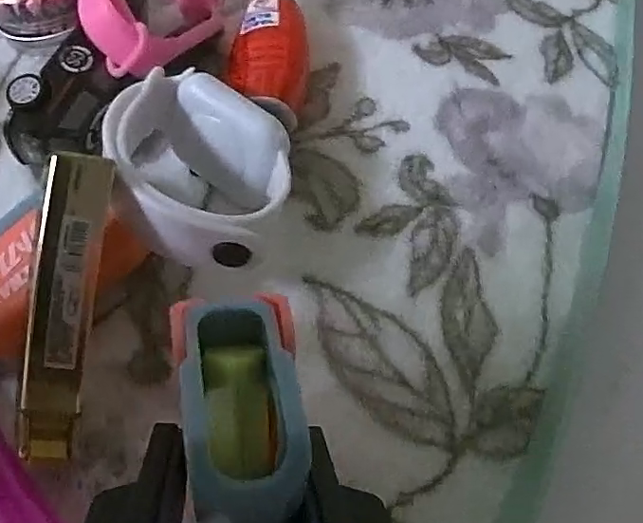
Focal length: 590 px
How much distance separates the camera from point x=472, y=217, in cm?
18 cm

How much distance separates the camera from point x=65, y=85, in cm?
16 cm

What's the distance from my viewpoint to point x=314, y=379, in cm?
16 cm

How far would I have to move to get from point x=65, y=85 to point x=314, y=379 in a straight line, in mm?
116 mm

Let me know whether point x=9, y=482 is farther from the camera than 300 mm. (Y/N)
N

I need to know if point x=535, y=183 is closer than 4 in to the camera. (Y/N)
N

